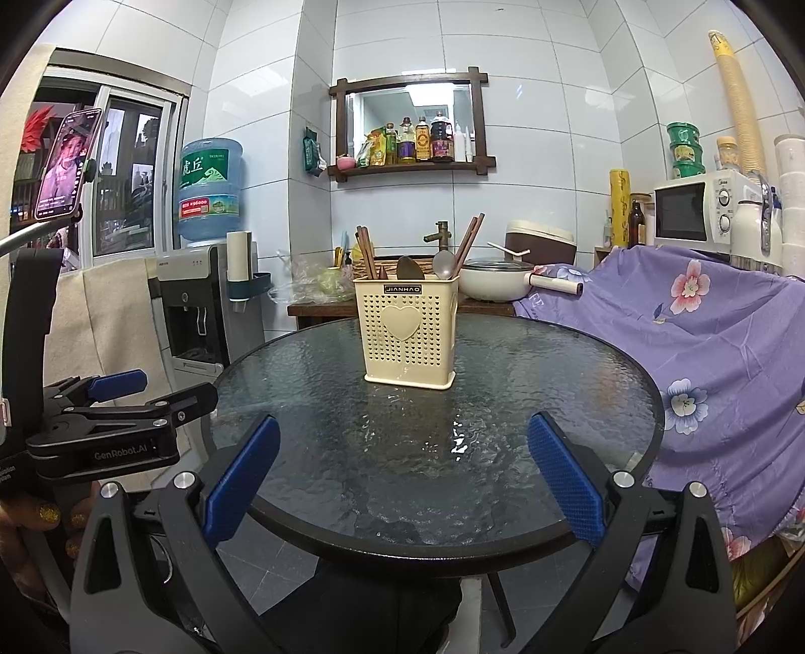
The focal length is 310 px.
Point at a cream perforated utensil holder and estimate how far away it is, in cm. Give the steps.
Pixel: (406, 316)
Opposite edges: (361, 329), (454, 333)
Size in pixels = sqrt((454 - 361)**2 + (333 - 329)**2) = 93 px
Actual size ~ 13.6 cm
Distance = focal length * actual size / size in pixels = 310 * 13.6 / 93 = 45.3 cm
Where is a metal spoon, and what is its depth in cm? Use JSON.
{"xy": [446, 259], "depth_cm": 43.9}
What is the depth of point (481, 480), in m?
0.257
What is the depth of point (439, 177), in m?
1.319
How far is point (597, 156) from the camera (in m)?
1.134
